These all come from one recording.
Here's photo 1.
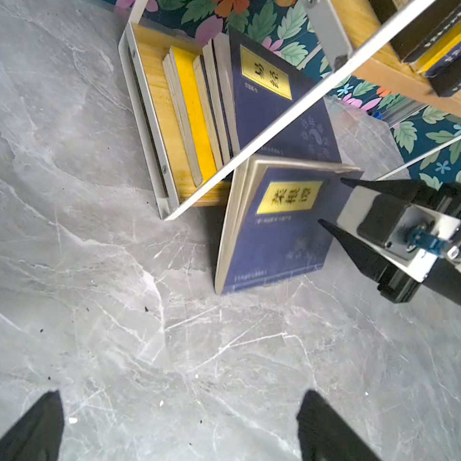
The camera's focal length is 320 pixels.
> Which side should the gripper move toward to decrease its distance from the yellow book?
right
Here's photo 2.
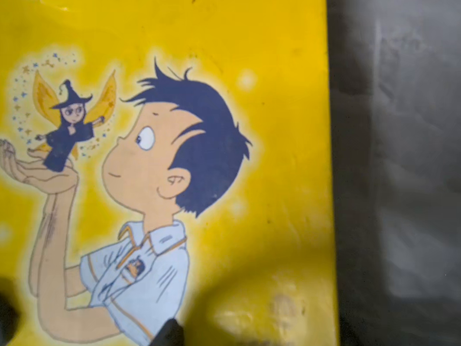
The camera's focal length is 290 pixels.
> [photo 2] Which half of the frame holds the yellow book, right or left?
left
